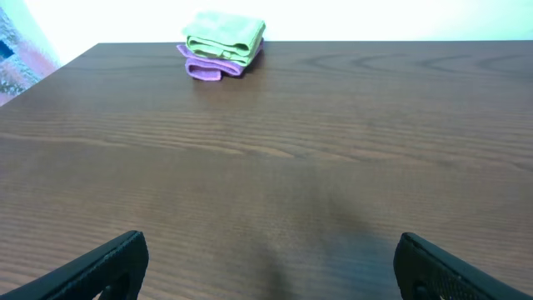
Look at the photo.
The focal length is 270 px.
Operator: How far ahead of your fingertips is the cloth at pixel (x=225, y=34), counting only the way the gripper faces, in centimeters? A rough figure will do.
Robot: 42 centimeters
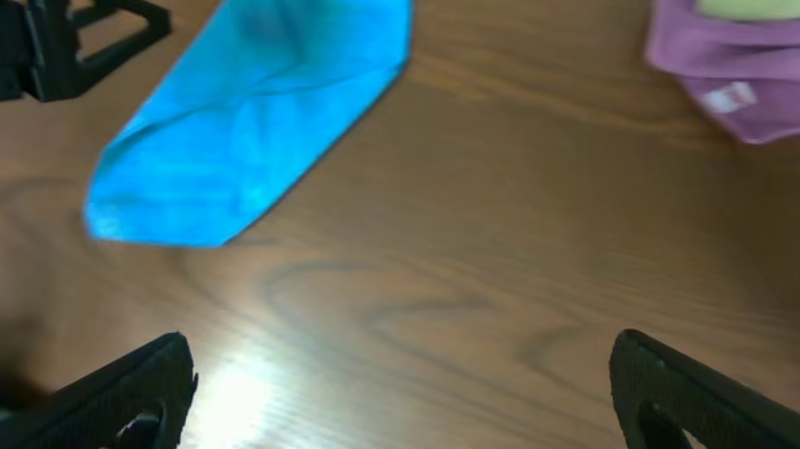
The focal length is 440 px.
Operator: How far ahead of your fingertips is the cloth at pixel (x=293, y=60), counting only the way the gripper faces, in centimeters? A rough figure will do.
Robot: 38 centimeters
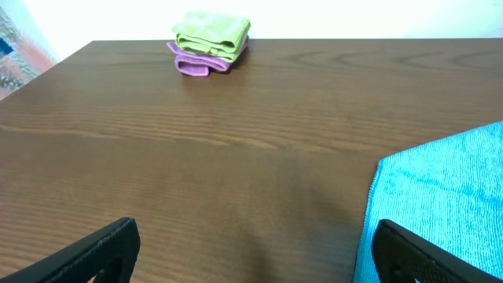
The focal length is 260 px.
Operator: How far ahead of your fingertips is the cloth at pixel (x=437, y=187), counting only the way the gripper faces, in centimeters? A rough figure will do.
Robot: 14 centimeters
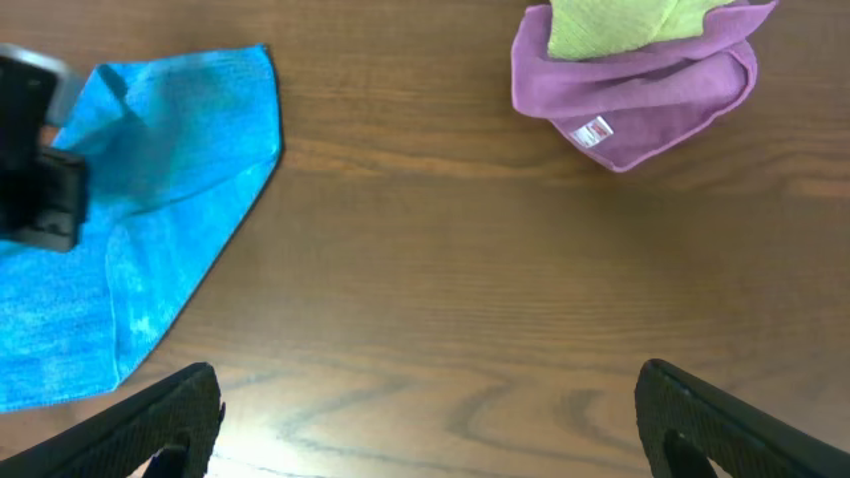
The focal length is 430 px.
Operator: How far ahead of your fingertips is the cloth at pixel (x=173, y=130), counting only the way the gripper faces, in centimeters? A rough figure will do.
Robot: 34 centimeters
